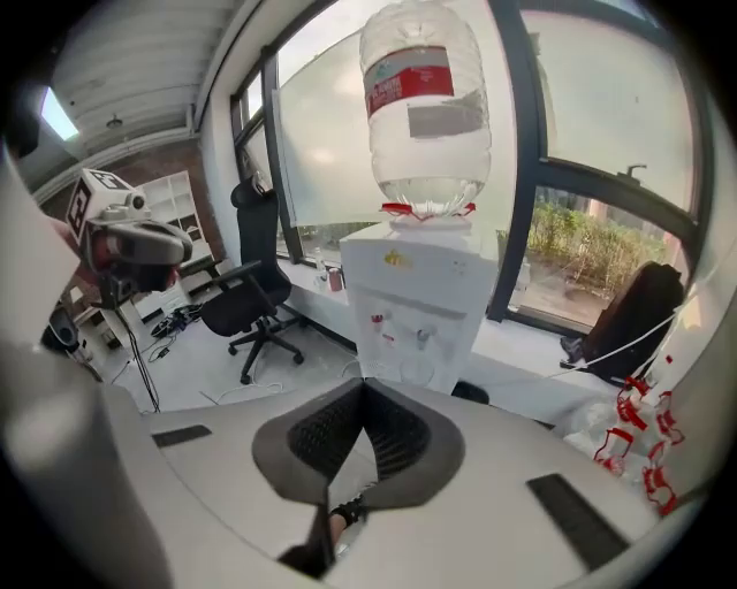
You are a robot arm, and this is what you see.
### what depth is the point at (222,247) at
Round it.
245 cm.

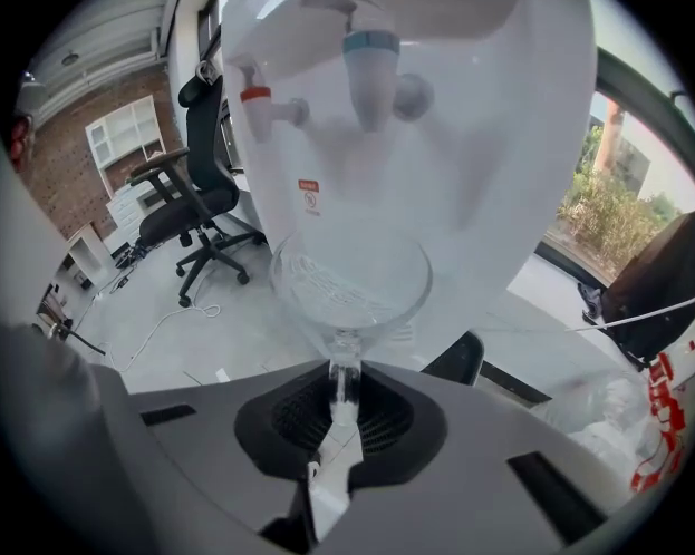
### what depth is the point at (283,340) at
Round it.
66 cm.

